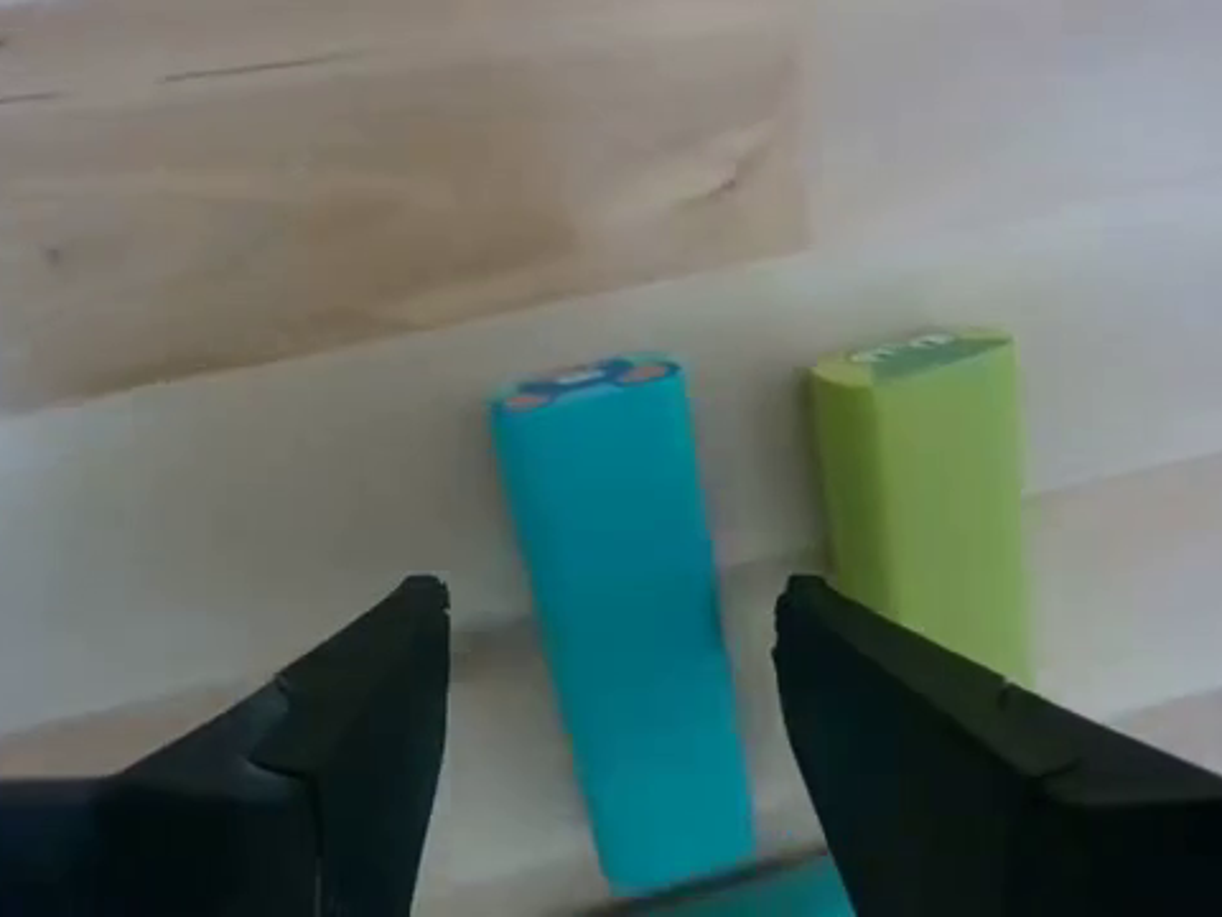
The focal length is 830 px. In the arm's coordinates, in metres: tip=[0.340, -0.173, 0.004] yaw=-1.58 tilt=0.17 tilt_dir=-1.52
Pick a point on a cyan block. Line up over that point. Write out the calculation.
Cyan block: at (625, 612)
Going straight down, the gripper lands at: (615, 610)
Offset right in the image ≈ 0.000 m
Offset up in the image ≈ 0.001 m
Image right, in the arm's axes = (cos(yaw), sin(yaw)) = (cos(-1.58), sin(-1.58)) = (-0.009, -1.000)
Image up, in the arm's axes = (-sin(yaw), cos(yaw)) = (1.000, -0.009)
Move = offset right · image right + offset up · image up = 0.000 · (-0.009, -1.000) + 0.001 · (1.000, -0.009) = (0.001, 0.000) m
Goal = tip + move = (0.340, -0.173) + (0.001, 0.000) = (0.341, -0.173) m
Length of the move = √(0.001² + 0.000²) = 0.001 m
Already lined up (within 0.02 m)? 0.001 < 0.02, so yes
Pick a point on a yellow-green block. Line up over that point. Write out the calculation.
Yellow-green block: at (927, 497)
Going straight down, the gripper lands at: (615, 610)
Offset right in the image ≈ 0.043 m
Offset up in the image ≈ 0.012 m
Image right, in the arm's axes = (cos(yaw), sin(yaw)) = (cos(-1.58), sin(-1.58)) = (-0.009, -1.000)
Image up, in the arm's axes = (-sin(yaw), cos(yaw)) = (1.000, -0.009)
Move = offset right · image right + offset up · image up = 0.043 · (-0.009, -1.000) + 0.012 · (1.000, -0.009) = (0.012, -0.043) m
Goal = tip + move = (0.340, -0.173) + (0.012, -0.043) = (0.352, -0.216) m
Length of the move = √(0.012² + (-0.043)²) = 0.045 m
Already lined up (within 0.02 m)? 0.045 ≥ 0.02, so no
